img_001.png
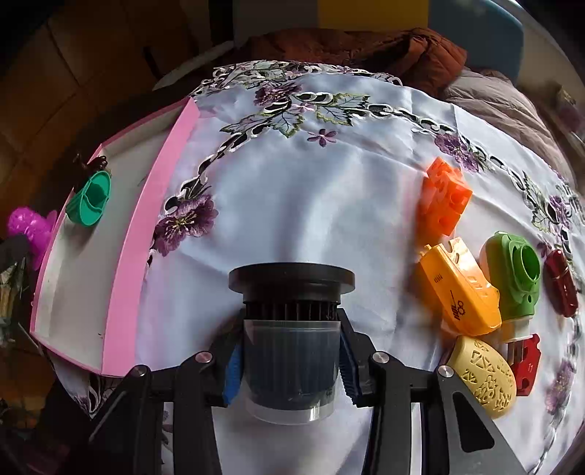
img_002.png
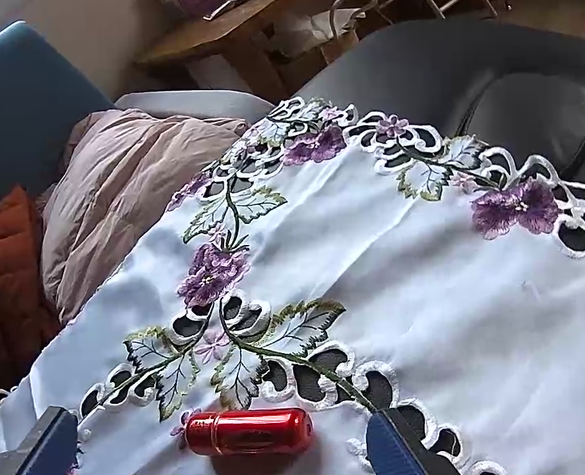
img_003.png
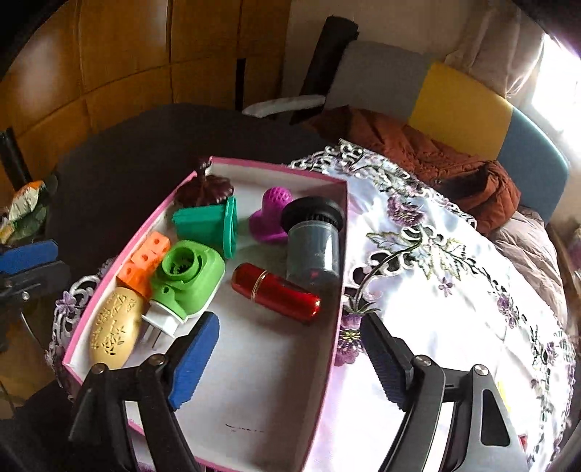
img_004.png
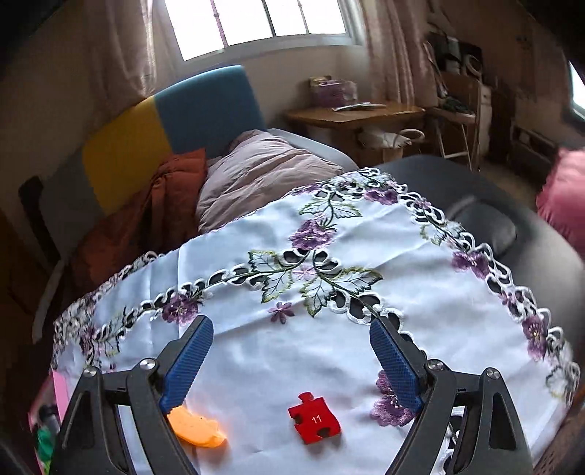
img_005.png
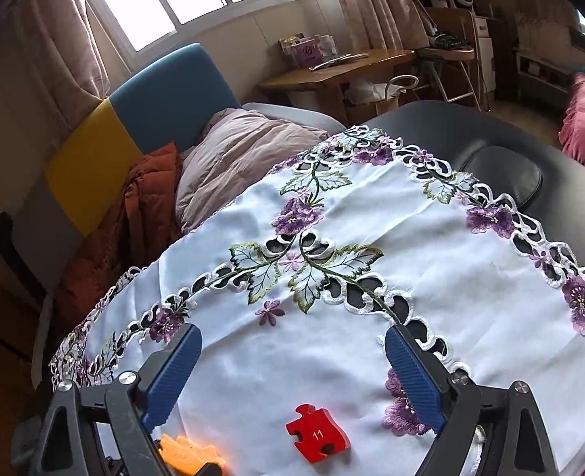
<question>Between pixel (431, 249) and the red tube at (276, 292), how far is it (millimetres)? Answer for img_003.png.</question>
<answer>212 mm</answer>
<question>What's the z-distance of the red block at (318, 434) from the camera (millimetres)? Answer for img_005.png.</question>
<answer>128 mm</answer>
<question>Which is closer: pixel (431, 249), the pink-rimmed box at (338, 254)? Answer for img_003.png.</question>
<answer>the pink-rimmed box at (338, 254)</answer>
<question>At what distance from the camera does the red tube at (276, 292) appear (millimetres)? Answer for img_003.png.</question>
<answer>158 mm</answer>
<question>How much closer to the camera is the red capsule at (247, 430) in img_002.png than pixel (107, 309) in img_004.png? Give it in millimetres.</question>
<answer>106 mm</answer>
